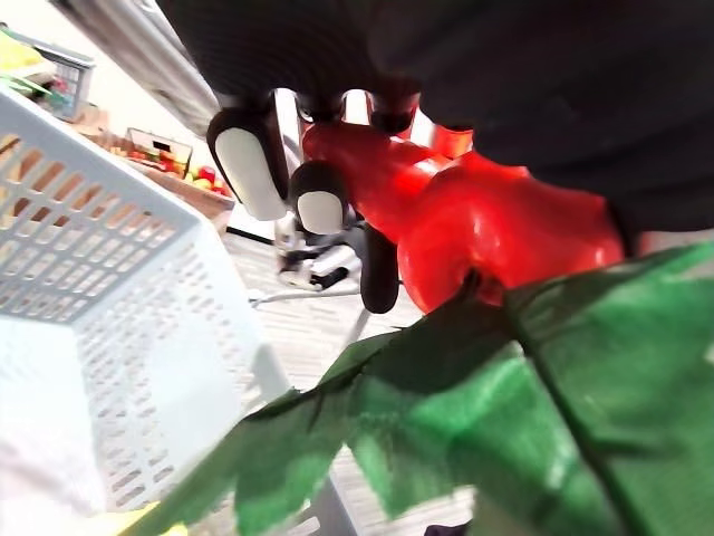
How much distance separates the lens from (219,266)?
11.13 inches

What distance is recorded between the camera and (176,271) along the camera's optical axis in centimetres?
29.8

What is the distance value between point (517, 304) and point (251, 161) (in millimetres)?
95

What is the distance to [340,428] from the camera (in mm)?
103

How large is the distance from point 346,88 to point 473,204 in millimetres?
43

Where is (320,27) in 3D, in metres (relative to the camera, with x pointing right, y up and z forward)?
(-0.008, 0.046, 0.062)

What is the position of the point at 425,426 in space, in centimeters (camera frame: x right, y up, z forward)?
(1.4, -3.5, 8.1)

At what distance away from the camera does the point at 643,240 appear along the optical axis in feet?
0.229

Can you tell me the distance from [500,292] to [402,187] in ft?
0.157

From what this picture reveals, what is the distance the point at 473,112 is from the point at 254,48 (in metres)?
0.047

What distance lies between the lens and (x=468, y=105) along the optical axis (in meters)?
0.056

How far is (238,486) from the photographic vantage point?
121 millimetres

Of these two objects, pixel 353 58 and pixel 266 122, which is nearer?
pixel 353 58

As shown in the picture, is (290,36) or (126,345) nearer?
(290,36)

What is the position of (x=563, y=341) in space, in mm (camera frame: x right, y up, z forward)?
(43, -14, 74)

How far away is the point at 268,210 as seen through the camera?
0.443 ft

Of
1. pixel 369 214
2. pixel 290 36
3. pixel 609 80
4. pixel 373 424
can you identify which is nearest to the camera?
pixel 609 80

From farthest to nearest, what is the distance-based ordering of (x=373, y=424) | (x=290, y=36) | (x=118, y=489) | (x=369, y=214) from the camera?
(x=118, y=489)
(x=369, y=214)
(x=373, y=424)
(x=290, y=36)

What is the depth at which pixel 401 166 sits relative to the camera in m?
0.115

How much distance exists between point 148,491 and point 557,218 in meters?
0.296

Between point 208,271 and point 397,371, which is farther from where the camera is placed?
point 208,271

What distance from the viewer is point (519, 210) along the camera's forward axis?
0.279ft

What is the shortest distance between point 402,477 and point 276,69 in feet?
0.331
